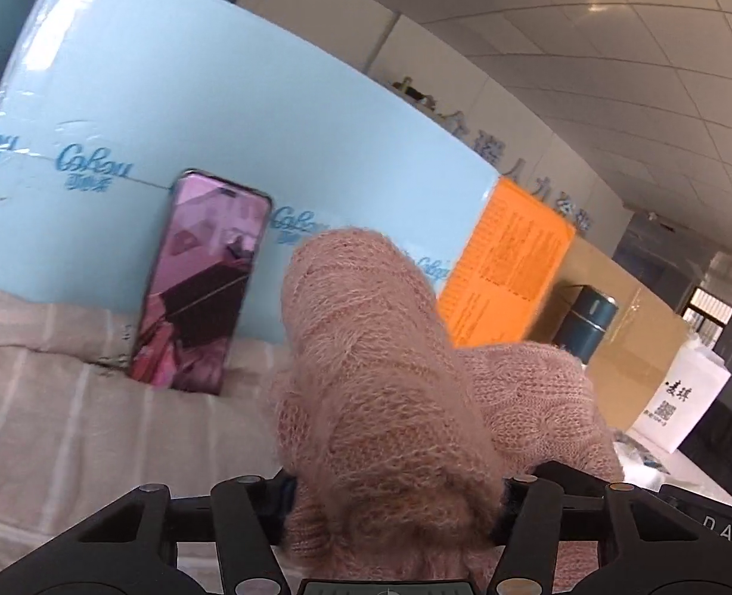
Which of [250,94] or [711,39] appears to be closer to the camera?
[250,94]

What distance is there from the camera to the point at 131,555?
61mm

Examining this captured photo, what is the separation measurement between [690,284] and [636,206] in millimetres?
1344

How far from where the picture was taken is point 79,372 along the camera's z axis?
245mm

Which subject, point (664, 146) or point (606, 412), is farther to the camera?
point (664, 146)

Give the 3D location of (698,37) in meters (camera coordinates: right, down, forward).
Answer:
(1.795, -1.546, 1.651)

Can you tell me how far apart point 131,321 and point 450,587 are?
30.7 centimetres

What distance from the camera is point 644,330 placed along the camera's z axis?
0.71 metres

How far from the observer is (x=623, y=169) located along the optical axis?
14.739ft

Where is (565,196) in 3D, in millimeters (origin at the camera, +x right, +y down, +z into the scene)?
(2500, -1340, 5163)

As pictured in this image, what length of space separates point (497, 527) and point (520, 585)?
4.3 cm

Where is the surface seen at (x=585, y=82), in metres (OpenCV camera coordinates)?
(1.809, -1.895, 3.156)

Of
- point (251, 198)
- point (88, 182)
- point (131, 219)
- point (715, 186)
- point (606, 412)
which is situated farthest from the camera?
point (715, 186)

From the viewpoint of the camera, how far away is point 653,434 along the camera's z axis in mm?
879

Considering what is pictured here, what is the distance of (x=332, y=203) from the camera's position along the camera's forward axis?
0.38 metres

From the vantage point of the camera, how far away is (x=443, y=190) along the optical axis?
44.1cm

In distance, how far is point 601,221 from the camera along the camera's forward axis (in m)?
5.55

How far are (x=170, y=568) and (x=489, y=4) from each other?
3.65 meters

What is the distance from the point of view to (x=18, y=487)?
0.15 metres

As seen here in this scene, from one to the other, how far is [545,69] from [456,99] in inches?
41.23

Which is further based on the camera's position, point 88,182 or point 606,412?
point 606,412

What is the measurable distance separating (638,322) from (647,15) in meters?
2.32

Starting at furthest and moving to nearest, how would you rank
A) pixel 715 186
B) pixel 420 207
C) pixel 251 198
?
pixel 715 186
pixel 420 207
pixel 251 198
